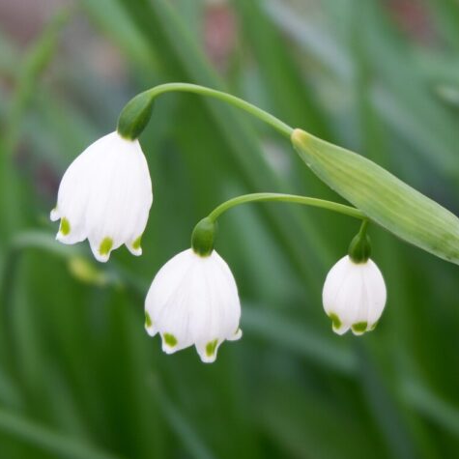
Question: distance the arching green stem at (145, 100) and the drooping white flower at (105, 197)
Report lengths in cm.
Answer: 1.5 centimeters

Question: Distance between the dark green stem joint at (135, 116) and the green pointed bract at (395, 203) please
Report lengths in cm.
Answer: 3.9 centimeters

Question: What's the depth of the surface at (90, 171) in this frame (cm)?
Answer: 20.1 centimeters

